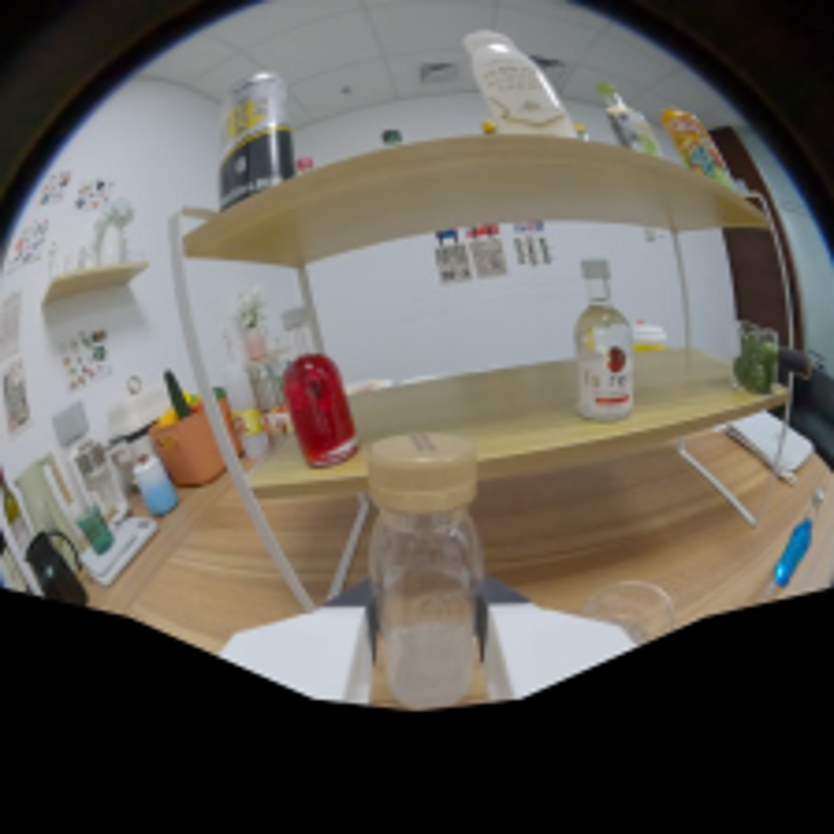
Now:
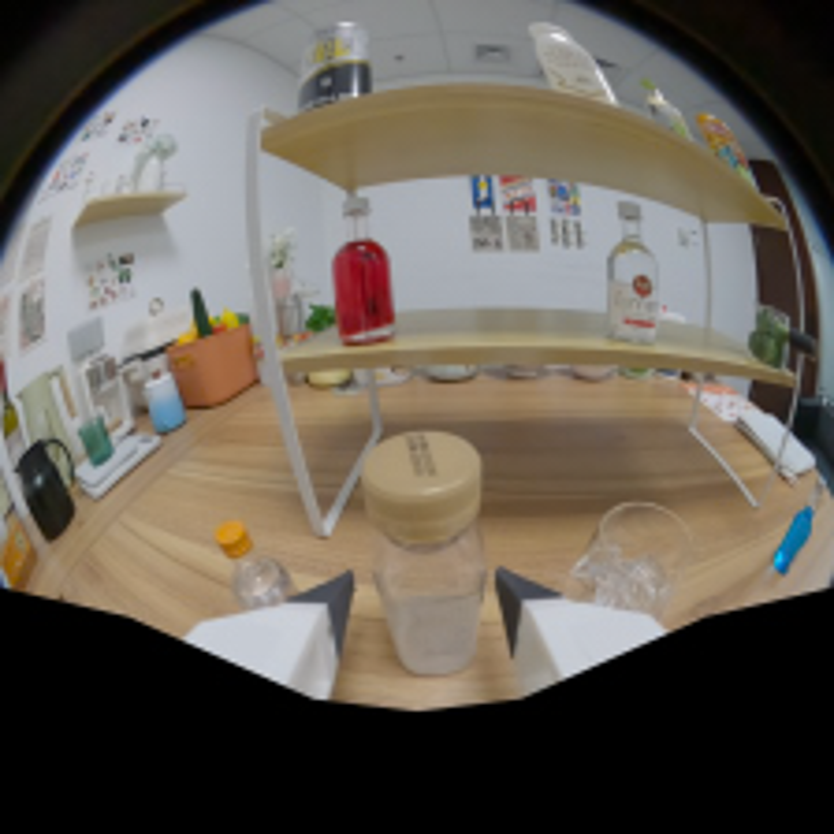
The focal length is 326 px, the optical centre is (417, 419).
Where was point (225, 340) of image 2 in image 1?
[204, 419]
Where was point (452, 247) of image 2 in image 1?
[421, 283]
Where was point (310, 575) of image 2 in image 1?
hidden
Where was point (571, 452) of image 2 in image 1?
[559, 504]
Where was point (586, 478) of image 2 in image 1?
[576, 532]
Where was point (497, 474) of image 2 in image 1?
[486, 542]
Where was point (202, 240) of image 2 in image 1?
[172, 307]
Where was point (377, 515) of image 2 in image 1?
moved
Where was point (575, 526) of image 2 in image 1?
[566, 588]
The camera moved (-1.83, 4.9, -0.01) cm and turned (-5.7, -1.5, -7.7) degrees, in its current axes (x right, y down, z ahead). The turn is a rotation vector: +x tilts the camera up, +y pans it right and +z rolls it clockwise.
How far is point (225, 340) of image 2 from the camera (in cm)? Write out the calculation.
Match in image 1: (204, 419)
Lens distortion: too large to triangulate
Estimated depth ≈ 58.2 cm
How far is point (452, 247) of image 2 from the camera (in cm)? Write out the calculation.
Match in image 1: (421, 283)
Lens distortion: too large to triangulate
Estimated depth ≈ 175.5 cm
